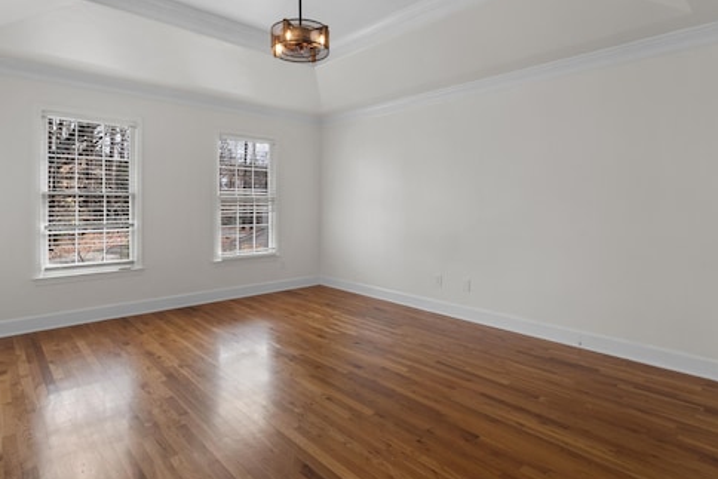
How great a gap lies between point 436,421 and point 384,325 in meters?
2.04

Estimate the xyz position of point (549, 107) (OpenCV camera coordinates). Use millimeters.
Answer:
(1904, -1340, 4298)

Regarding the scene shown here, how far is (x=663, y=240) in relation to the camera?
3.75 metres

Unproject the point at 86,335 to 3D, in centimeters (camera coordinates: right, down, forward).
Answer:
(-272, 95, 413)

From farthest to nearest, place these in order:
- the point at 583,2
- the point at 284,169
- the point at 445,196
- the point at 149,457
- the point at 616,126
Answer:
the point at 284,169, the point at 445,196, the point at 616,126, the point at 583,2, the point at 149,457

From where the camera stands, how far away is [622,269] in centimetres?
397

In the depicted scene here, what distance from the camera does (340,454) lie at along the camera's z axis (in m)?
2.34

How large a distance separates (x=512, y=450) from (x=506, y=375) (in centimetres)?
109

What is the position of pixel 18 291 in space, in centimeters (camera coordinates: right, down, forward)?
(-344, 52, 410)

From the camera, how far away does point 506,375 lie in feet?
11.5

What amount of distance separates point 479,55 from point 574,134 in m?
1.19

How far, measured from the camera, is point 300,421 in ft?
8.73

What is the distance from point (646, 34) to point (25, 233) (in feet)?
19.7

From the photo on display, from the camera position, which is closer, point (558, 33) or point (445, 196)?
point (558, 33)

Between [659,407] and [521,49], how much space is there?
3078 mm

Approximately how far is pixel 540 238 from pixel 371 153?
2582mm

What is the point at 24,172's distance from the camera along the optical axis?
4018 mm

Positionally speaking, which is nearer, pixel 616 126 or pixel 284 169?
pixel 616 126

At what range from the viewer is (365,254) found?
6204 mm

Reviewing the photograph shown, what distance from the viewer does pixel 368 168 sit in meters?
6.07

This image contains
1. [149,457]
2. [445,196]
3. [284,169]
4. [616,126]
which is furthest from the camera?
[284,169]

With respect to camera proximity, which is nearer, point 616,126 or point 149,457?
point 149,457

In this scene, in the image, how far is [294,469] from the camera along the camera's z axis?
2197 millimetres
